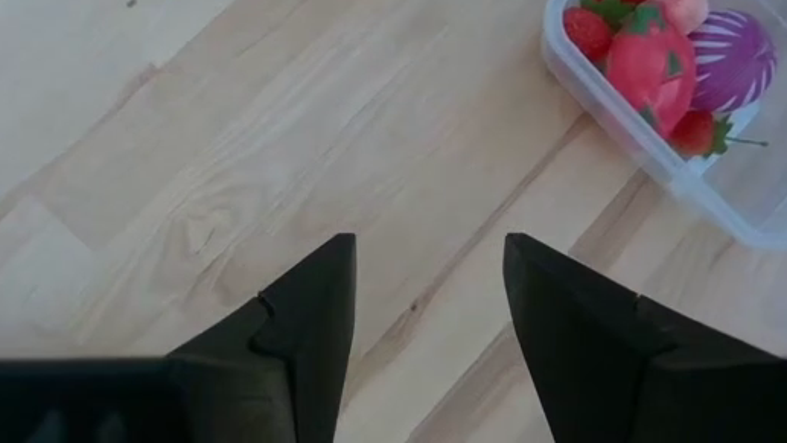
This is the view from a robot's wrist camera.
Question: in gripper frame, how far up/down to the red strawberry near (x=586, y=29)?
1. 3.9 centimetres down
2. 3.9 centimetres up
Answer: 2

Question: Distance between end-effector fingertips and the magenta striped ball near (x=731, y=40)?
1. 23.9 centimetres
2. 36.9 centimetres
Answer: 1

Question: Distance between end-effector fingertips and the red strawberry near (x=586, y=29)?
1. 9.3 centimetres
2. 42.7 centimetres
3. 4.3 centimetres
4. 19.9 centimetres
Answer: 4

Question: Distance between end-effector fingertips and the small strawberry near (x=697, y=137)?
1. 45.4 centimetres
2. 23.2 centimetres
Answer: 2

